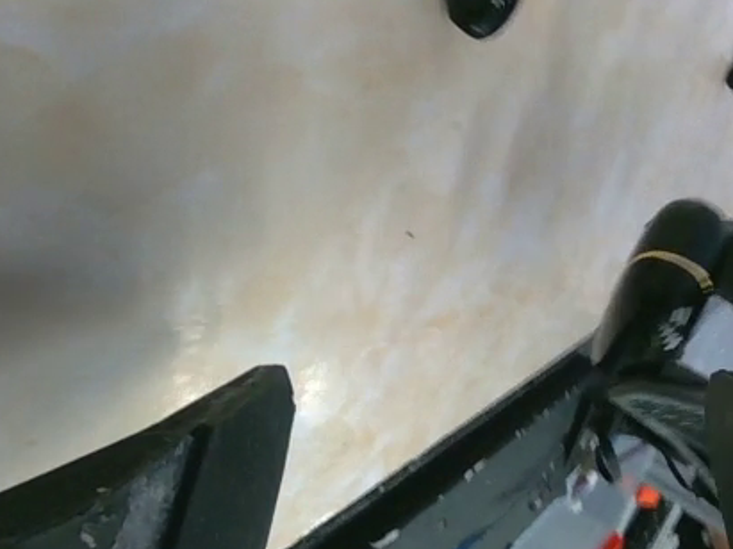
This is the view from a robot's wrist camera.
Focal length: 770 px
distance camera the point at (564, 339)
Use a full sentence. The range from the camera to the point at (564, 339) is 0.367 m.
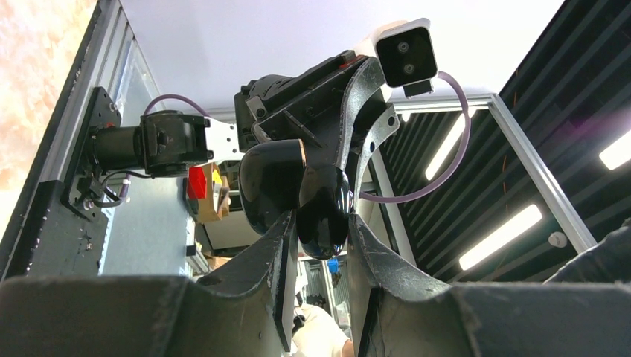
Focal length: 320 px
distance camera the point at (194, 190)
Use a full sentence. The range from the camera to the point at (194, 190) is 0.943 m.
